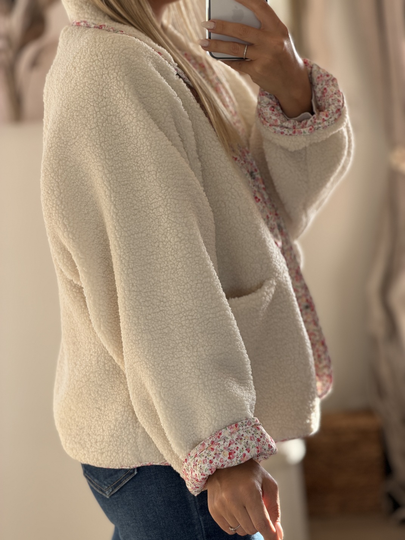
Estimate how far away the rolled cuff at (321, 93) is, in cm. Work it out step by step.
Edges: (266, 127), (335, 78)
True size ≈ 10.8 cm
Size in pixels = √((335 - 266)² + (127 - 78)²) = 85 px
Focal length ≈ 1560 px
Depth = focal length × true size / size in pixels = 1560 × 10.8 / 85 = 198.2 cm
